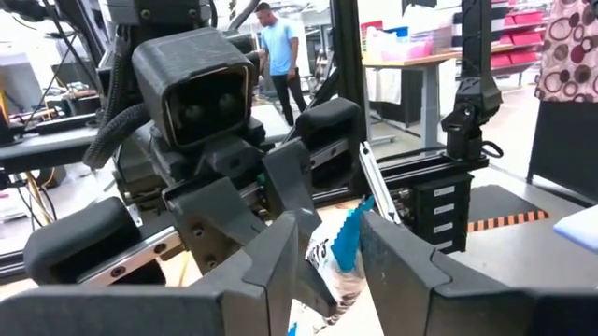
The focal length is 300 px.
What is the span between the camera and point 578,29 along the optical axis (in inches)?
69.23

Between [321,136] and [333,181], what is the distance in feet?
0.120

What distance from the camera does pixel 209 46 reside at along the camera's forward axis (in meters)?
0.143

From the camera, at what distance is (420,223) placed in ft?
1.922

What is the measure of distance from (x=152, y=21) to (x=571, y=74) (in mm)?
2435

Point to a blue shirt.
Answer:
(278, 50)

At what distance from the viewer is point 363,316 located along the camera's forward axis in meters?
0.316

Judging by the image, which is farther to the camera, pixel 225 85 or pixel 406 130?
pixel 406 130

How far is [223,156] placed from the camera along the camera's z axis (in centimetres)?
15.9

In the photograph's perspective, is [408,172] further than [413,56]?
No

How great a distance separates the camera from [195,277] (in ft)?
1.358

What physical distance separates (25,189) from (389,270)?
3.706 ft

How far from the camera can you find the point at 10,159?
74.8cm

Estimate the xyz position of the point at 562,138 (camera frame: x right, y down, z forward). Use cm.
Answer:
(164.6, -20.2, 188.5)

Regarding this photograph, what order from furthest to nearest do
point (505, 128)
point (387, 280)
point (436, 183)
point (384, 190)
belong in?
1. point (505, 128)
2. point (436, 183)
3. point (384, 190)
4. point (387, 280)

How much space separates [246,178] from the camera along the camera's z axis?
16.8 cm

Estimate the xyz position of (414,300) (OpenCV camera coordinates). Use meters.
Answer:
(0.025, 0.028, 0.066)

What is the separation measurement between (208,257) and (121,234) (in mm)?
41
